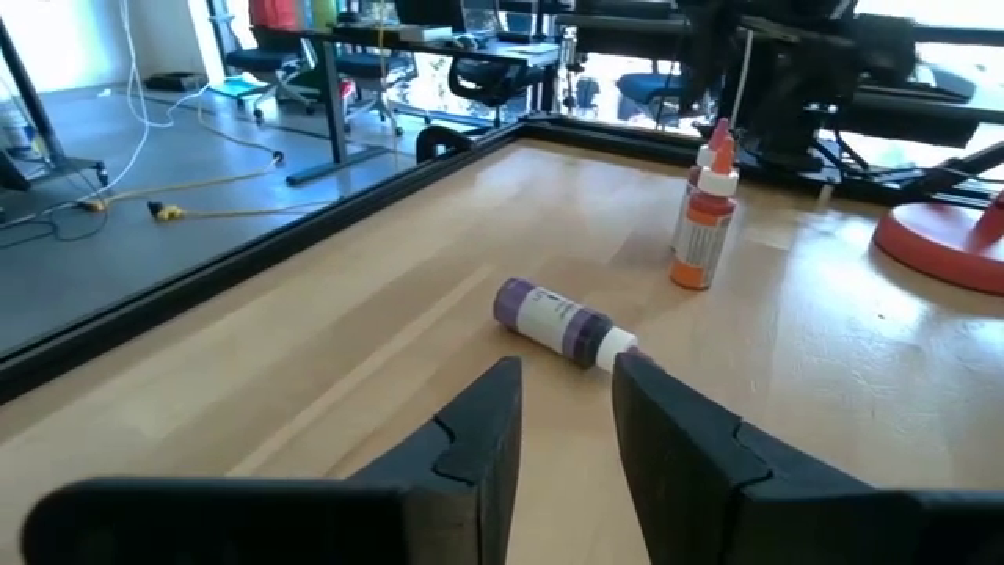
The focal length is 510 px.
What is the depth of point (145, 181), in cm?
277.7
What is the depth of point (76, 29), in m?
3.663
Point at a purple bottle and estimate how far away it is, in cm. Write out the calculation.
Location: (567, 327)
Edges: (552, 347), (575, 303)
Size in the image = √((575 − 552)² + (347 − 303)²) = 50 px
Actual size ≈ 3.2 cm
Distance = focal length × actual size / size in the image = 510 × 3.2 / 50 = 32.6 cm
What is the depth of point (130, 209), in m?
2.455
